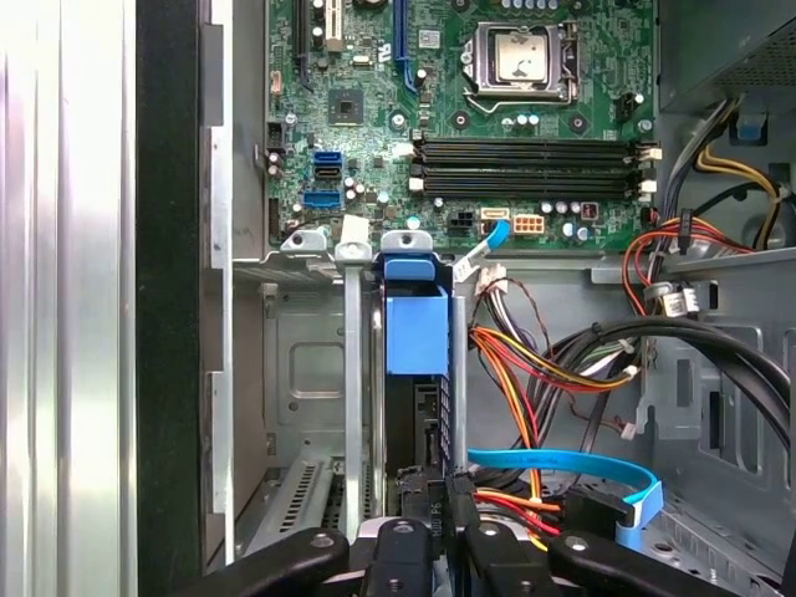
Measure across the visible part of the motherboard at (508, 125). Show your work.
Actual size ≈ 24.5 cm
Opposite edges: (268, 125), (653, 125)
Apparent size = 653 - 268 = 385 px
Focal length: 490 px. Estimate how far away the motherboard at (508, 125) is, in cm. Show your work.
Depth = focal length × actual size / apparent size = 490 × 24.5 / 385 = 31.2 cm
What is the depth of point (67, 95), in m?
0.317
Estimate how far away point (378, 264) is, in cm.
16.8
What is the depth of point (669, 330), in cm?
24.7
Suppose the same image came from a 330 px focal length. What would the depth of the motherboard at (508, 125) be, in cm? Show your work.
Depth = focal length × actual size / apparent size = 330 × 24.5 / 385 = 21.0 cm
